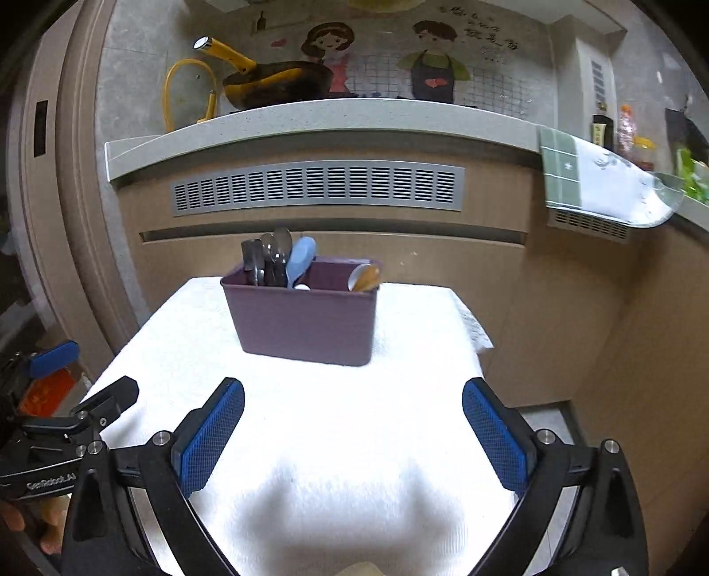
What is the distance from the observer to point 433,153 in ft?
1.295

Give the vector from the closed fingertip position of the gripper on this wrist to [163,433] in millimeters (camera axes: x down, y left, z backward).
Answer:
(7, 63, 64)

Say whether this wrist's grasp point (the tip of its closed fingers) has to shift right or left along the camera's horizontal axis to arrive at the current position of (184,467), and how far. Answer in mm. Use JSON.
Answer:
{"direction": "left", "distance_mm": 51}

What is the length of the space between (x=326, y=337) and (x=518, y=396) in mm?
685

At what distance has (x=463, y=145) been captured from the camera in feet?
1.248

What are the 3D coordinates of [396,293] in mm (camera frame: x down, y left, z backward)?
(-13, -77, -482)

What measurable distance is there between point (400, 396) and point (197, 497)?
239 millimetres

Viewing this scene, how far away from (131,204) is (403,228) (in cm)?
64.4

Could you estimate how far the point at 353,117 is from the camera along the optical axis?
1.171ft

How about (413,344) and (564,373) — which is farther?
(564,373)

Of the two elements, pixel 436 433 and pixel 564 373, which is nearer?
pixel 436 433

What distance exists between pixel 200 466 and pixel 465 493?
0.221 metres

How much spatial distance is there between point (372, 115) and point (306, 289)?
291 mm

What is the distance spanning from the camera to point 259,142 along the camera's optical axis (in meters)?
0.407

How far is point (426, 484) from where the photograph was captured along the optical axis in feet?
0.640

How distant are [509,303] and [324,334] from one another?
1.392 ft

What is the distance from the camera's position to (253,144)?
0.410m

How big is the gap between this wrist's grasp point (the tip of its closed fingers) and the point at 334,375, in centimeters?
19.5

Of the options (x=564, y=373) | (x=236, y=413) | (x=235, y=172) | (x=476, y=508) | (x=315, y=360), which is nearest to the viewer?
(x=236, y=413)

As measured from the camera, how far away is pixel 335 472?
20.9 centimetres

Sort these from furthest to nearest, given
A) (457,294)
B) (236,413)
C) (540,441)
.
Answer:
(457,294) → (236,413) → (540,441)

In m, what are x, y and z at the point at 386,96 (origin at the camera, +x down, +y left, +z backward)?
(-0.730, -0.118, -0.769)

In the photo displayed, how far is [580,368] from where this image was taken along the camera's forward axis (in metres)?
0.600

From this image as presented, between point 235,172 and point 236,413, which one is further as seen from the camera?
point 235,172

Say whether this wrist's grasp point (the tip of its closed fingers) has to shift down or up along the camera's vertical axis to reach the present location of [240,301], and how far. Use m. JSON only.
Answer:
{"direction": "up", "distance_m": 0.035}

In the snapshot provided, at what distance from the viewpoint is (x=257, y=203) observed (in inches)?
18.37

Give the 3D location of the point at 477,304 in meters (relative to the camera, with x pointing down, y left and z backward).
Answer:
(0.008, -0.259, -0.527)
